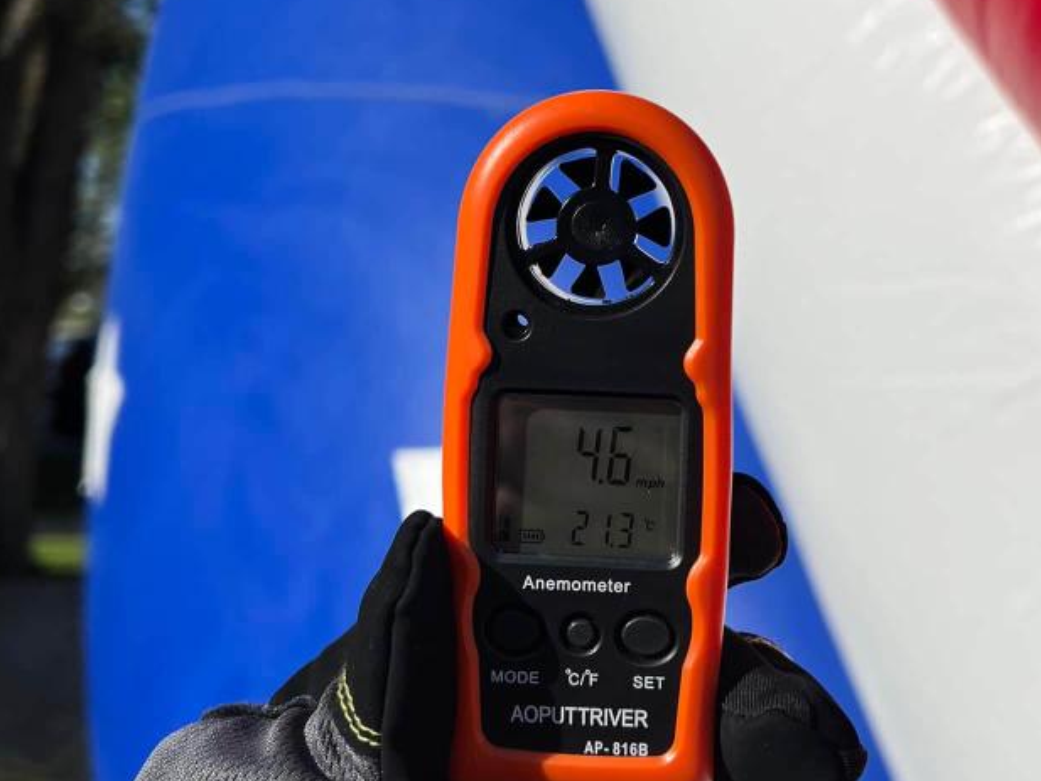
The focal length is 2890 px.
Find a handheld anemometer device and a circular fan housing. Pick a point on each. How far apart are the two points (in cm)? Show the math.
Handheld anemometer device: at (587, 456), depth ≈ 43.6 cm
Circular fan housing: at (596, 226), depth ≈ 43.5 cm
Offset across the image ≈ 3.4 cm
Depth offset = 43.6 − 43.5 = 0.1 cm
Straight-line distance = √(offset across the image² + depth offset²) = √(3.4² + 0.1²) = 3.4 cm
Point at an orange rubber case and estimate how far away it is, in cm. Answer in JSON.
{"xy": [717, 461], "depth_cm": 43.1}
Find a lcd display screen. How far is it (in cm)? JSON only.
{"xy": [587, 478], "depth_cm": 43.5}
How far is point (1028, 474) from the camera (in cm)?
63.2
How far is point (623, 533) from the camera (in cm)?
43.6
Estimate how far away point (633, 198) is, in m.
0.440
